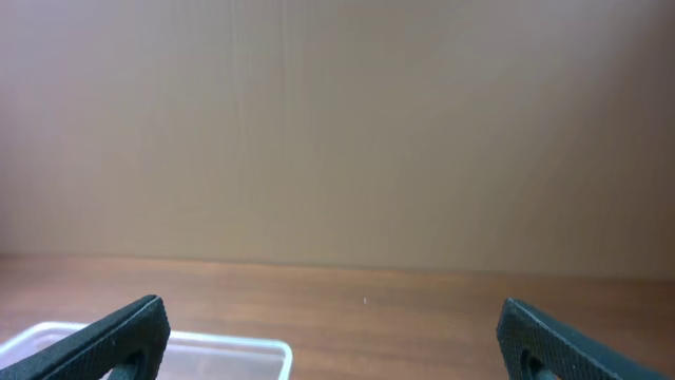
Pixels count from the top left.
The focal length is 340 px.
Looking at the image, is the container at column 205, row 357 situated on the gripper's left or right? Left.
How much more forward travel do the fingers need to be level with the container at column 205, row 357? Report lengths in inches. ~7.3 inches.
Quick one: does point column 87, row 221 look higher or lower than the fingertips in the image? Higher.
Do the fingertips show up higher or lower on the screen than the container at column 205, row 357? Higher.
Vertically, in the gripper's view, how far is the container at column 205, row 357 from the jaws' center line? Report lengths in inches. 9.7 inches down.
